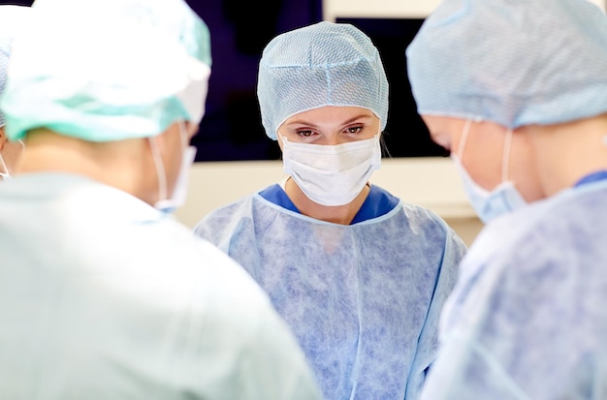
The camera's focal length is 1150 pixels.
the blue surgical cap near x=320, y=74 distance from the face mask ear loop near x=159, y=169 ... 50 centimetres.
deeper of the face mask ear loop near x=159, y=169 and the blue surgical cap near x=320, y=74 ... The blue surgical cap.
